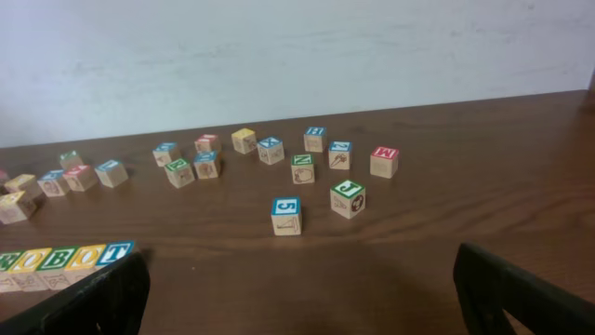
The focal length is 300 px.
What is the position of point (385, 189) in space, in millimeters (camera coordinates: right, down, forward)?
(117, 30, 388)

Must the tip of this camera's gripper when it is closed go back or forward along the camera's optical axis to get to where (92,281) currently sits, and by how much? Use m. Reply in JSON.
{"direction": "back", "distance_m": 0.021}

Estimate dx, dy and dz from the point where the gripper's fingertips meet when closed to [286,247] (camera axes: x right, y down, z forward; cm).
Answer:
(-0.8, 5.3, 22.8)

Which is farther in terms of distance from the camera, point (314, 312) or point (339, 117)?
point (339, 117)

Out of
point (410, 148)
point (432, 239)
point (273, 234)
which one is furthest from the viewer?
point (410, 148)

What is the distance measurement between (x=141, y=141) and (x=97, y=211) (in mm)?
219

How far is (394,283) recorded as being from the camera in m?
0.270

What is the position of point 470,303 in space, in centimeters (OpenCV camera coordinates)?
(5.1, 4.0, 8.7)

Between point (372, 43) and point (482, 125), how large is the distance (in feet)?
0.776

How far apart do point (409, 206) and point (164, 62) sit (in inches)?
19.53

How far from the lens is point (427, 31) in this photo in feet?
1.751

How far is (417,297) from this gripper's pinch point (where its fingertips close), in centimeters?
20.8

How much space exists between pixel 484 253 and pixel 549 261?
26.7 centimetres

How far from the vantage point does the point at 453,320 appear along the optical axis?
0.236m

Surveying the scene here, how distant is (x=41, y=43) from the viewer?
0.548m

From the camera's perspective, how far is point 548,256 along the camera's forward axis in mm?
275

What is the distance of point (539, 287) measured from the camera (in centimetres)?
6.6

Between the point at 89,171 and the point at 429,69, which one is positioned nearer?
the point at 89,171

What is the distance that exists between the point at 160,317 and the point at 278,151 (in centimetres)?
27.3

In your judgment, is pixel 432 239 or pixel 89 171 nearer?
pixel 432 239

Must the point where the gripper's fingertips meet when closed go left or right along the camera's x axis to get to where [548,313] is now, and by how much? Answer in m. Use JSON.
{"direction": "right", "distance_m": 0.052}

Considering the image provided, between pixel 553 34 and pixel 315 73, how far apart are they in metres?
0.430

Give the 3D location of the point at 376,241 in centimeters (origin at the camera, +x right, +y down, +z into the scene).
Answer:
(8.6, 7.9, 31.6)

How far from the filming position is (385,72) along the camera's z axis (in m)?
0.571

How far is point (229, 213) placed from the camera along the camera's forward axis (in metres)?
0.383

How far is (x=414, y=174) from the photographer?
409 mm

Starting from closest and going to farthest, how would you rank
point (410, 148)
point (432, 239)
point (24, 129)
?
point (432, 239) → point (410, 148) → point (24, 129)
